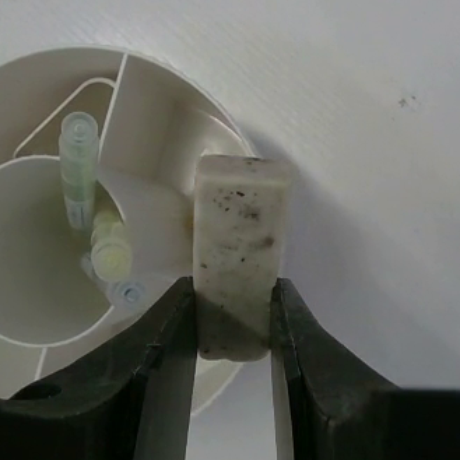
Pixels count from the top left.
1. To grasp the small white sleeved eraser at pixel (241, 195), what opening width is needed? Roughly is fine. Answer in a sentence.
The span of the small white sleeved eraser at pixel (241, 195) from edge to edge is 20 millimeters.
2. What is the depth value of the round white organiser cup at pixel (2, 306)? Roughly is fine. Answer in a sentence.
The z-distance from the camera to the round white organiser cup at pixel (2, 306) is 186 millimeters.
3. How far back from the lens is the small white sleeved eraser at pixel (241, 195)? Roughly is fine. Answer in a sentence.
The estimated depth of the small white sleeved eraser at pixel (241, 195) from the camera is 121 millimeters.
